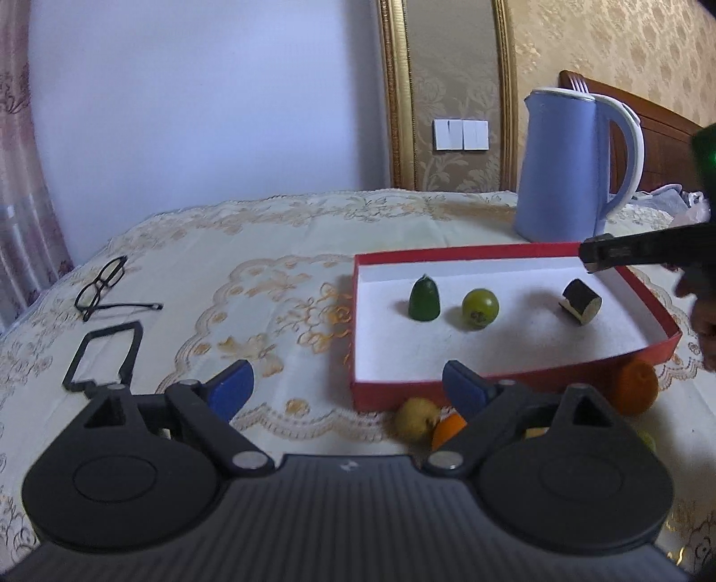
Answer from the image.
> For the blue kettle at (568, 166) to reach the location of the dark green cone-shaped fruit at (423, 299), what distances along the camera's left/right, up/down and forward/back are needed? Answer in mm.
Left by 226 mm, down by 170 mm, back by 55 mm
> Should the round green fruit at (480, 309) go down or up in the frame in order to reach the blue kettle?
Up
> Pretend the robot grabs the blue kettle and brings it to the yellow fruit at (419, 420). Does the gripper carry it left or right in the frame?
Left
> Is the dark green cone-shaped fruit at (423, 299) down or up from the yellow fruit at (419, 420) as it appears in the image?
Up
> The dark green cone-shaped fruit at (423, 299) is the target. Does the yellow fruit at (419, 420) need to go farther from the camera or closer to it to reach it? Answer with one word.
Farther
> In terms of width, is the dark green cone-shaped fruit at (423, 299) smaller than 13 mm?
No
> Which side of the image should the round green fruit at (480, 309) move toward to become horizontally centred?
Left
